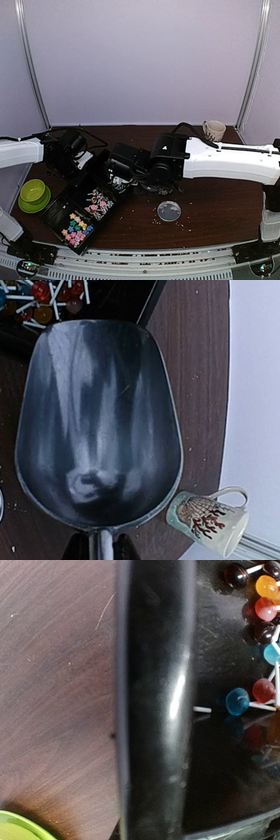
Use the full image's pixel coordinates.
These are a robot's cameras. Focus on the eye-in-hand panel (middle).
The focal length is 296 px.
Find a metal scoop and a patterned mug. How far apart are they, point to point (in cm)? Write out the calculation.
Metal scoop: pixel (96, 433), depth ~ 10.8 cm
Patterned mug: pixel (205, 513), depth ~ 46.3 cm
Difference in the image plane ~ 28.0 cm
Depth difference = 46.3 - 10.8 = 35.5 cm
Total distance = sqrt(difference in the image plane**2 + depth difference**2) = sqrt(28.0**2 + 35.5**2) = 45.2 cm
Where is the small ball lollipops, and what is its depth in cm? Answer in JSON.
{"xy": [36, 289], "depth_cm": 20.1}
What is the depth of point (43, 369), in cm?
12.1
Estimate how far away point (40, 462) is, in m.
0.103
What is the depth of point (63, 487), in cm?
9.9
